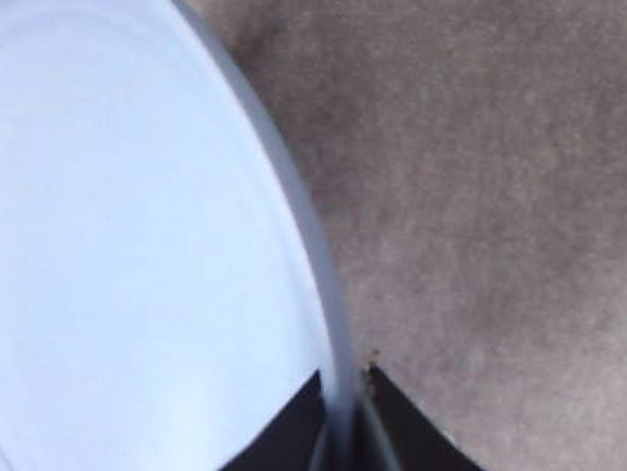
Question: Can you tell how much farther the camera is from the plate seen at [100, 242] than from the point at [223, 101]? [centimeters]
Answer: 7.8 centimeters

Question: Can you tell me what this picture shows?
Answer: It shows a close-up of a pale, smooth, round-edged object like a plate over a brownish-grey surface, with dark gripper tips at the bottom edge.

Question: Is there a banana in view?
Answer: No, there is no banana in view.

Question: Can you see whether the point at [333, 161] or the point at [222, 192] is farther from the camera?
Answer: the point at [333, 161]

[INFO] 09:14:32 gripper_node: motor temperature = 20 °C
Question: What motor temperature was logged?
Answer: The logged motor temperature was 20 °C.

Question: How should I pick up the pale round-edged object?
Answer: Grip it gently but firmly by its rim and keep it level as you lift.

